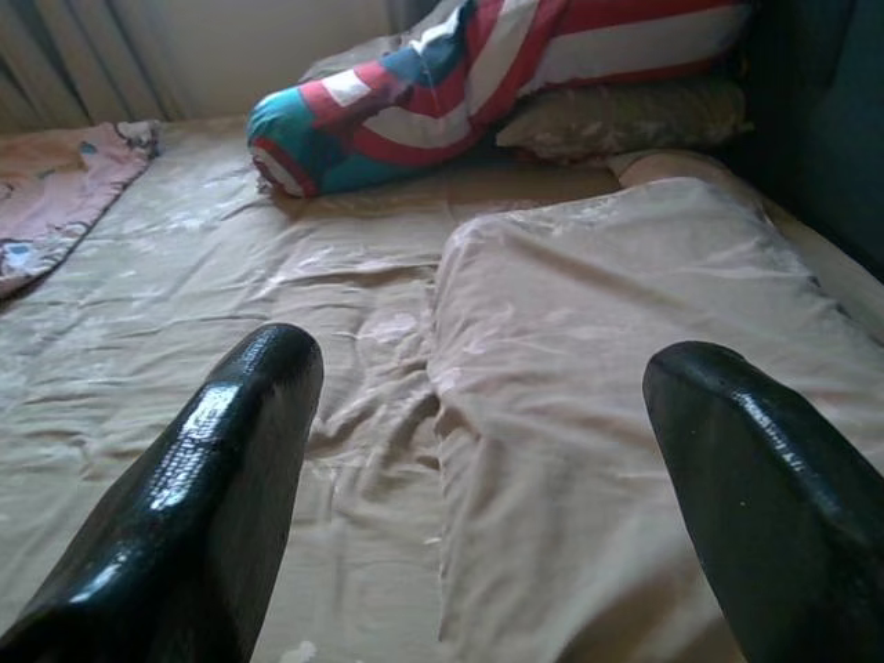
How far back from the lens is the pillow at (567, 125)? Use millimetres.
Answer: 919 millimetres
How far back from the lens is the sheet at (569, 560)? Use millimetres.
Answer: 326 millimetres
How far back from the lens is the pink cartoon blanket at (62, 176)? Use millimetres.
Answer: 1166 millimetres
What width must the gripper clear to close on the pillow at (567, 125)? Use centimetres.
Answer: 10.1 centimetres
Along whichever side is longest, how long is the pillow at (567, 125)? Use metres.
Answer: 0.397 metres
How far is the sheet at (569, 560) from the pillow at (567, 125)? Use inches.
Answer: 30.1 inches
